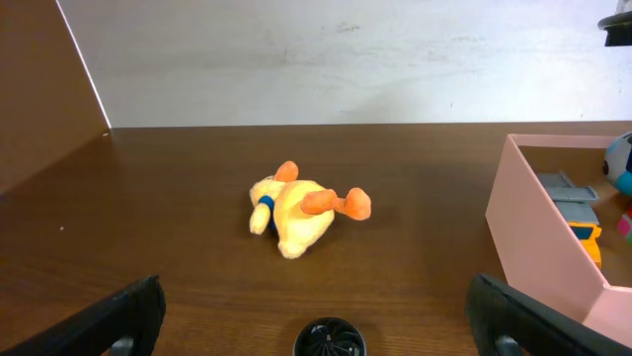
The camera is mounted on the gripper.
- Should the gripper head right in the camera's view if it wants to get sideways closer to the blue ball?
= yes
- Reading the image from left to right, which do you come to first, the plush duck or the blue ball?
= the plush duck
